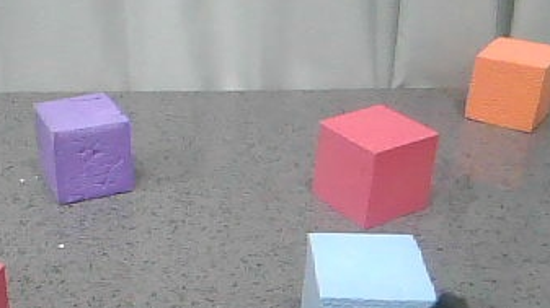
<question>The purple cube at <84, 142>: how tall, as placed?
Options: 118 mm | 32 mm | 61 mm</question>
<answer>61 mm</answer>
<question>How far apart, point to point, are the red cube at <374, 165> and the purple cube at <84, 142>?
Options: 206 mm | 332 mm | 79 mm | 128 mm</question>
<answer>206 mm</answer>
